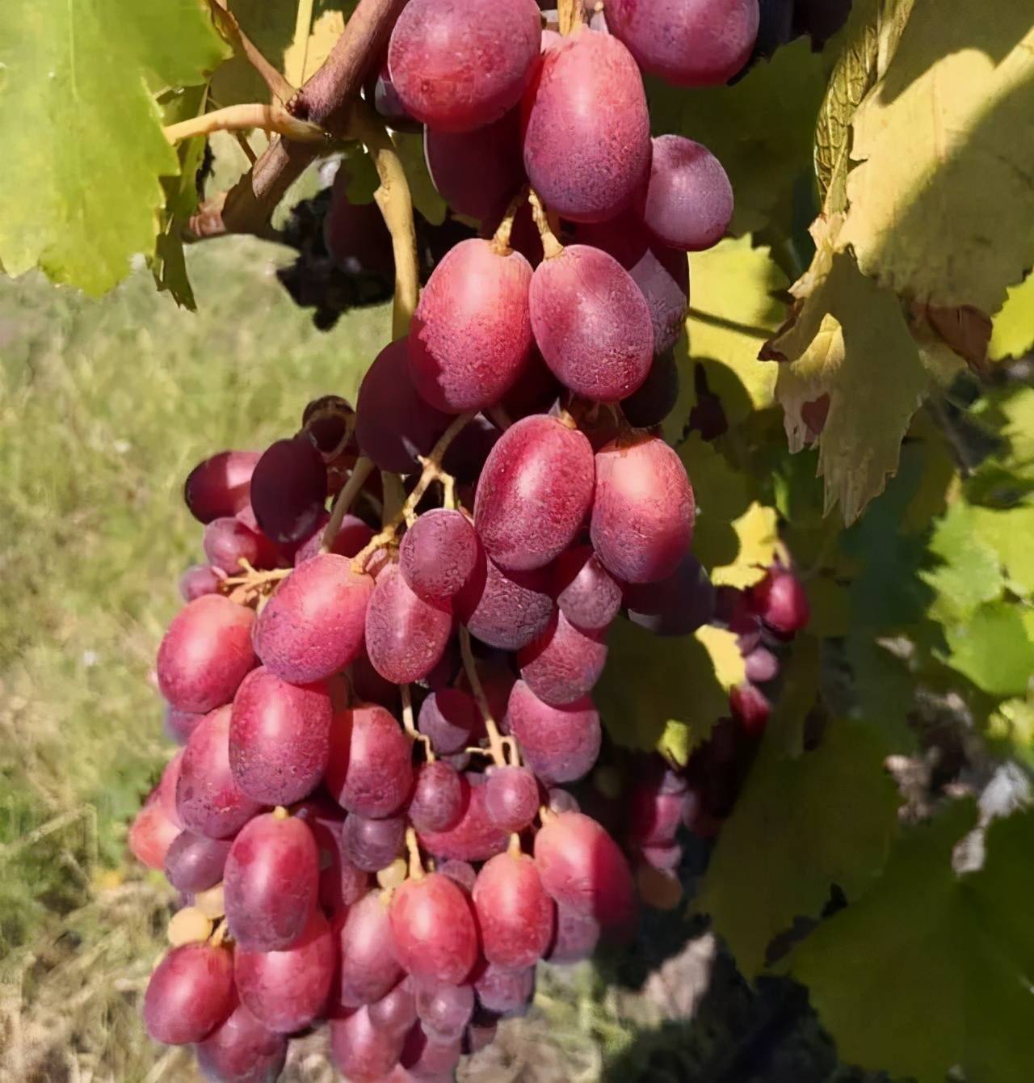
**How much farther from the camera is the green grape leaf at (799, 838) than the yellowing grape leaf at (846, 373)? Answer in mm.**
The green grape leaf at (799, 838) is 126mm farther back.

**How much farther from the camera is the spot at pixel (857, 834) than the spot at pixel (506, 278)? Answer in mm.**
The spot at pixel (857, 834) is 135mm farther back.

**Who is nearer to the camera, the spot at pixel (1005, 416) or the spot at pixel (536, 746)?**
The spot at pixel (536, 746), by the look of it.

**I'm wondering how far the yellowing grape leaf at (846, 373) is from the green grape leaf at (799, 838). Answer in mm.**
Looks like 163mm.

